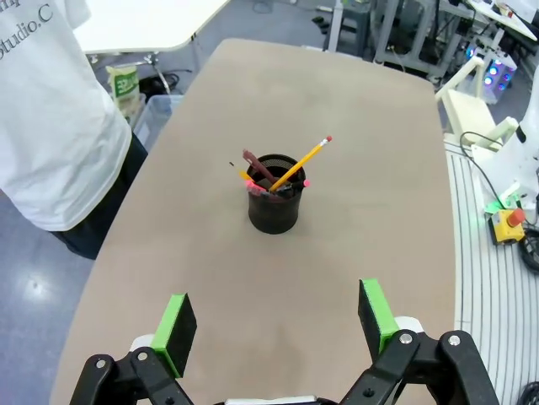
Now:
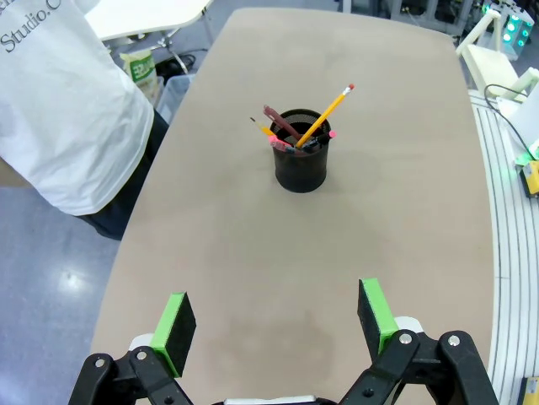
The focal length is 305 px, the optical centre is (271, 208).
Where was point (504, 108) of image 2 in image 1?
[478, 156]
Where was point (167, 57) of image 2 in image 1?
[151, 74]
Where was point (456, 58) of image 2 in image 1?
[435, 104]
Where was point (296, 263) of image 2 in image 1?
[261, 304]
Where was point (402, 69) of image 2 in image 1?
[380, 115]
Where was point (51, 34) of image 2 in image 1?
[41, 46]
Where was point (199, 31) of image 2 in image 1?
[186, 52]
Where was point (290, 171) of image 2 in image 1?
[263, 214]
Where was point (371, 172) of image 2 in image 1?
[340, 218]
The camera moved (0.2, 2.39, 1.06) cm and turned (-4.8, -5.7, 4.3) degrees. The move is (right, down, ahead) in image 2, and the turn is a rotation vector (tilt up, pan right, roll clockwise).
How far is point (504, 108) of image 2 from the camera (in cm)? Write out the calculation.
Match in image 1: (478, 156)
Lens distortion: too large to triangulate
Estimated depth ≈ 66.6 cm
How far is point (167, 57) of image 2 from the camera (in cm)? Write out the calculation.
Match in image 1: (151, 74)
Lens distortion: too large to triangulate
Estimated depth ≈ 203.6 cm
